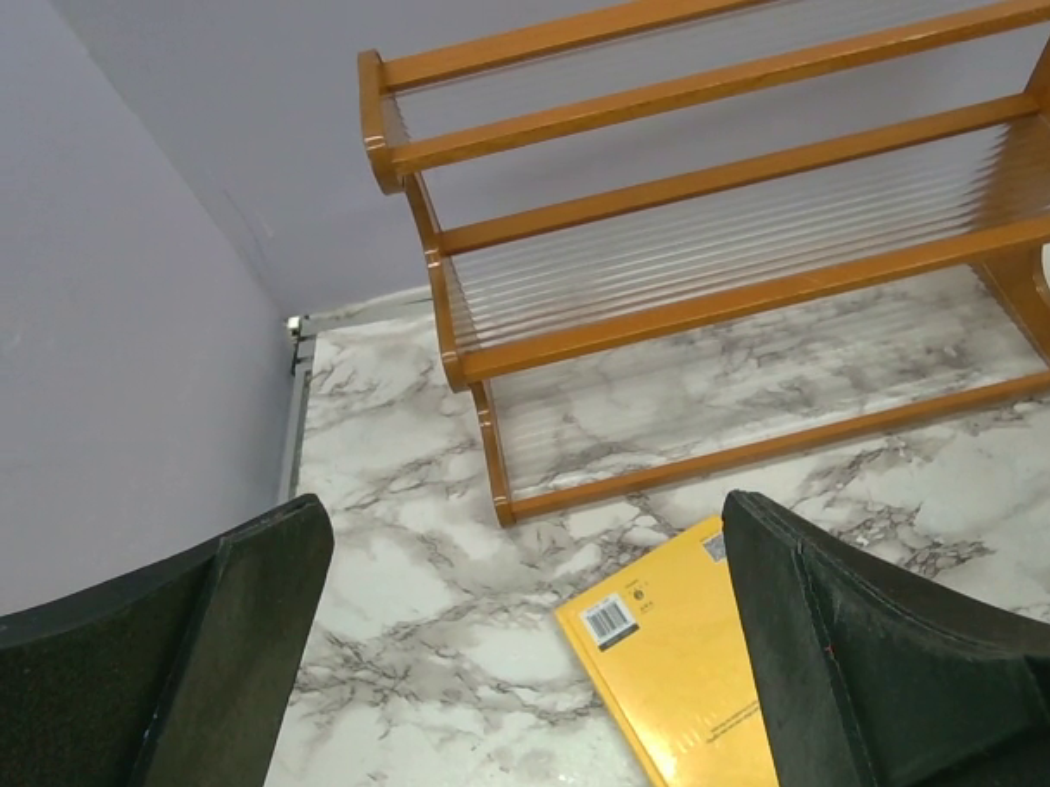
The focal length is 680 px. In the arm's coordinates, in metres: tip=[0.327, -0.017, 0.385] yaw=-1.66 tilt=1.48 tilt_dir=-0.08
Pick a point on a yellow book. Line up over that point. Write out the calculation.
Yellow book: at (658, 639)
Going straight down, the gripper lands at: (616, 764)
Gap right in the image ≈ 0.035 m
Gap up in the image ≈ 0.077 m
Image right, in the arm's axes = (cos(yaw), sin(yaw)) = (cos(-1.66), sin(-1.66)) = (-0.089, -0.996)
Image up, in the arm's axes = (-sin(yaw), cos(yaw)) = (0.996, -0.089)
Move = gap right * image right + gap up * image up = 0.035 * (-0.089, -0.996) + 0.077 * (0.996, -0.089) = (0.074, -0.042) m
New position = tip + move = (0.327, -0.017) + (0.074, -0.042) = (0.401, -0.059) m
Length of the move = sqrt(0.074^2 + (-0.042)^2) = 0.085 m
Lined up before the move (within 0.02 m)? 0.085 >= 0.02, so no
